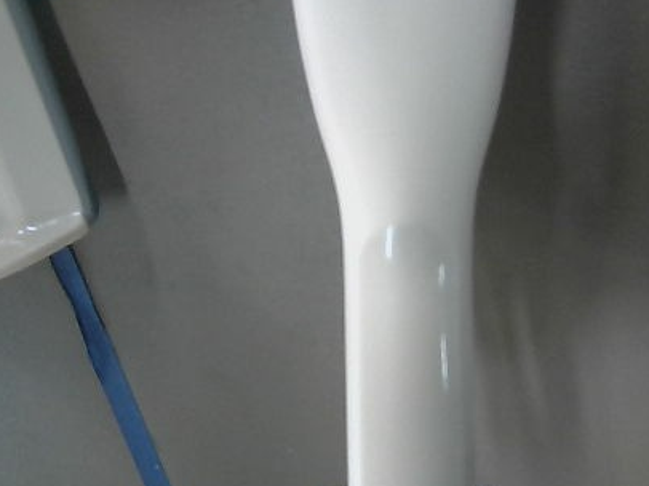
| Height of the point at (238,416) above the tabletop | 0.0 centimetres |
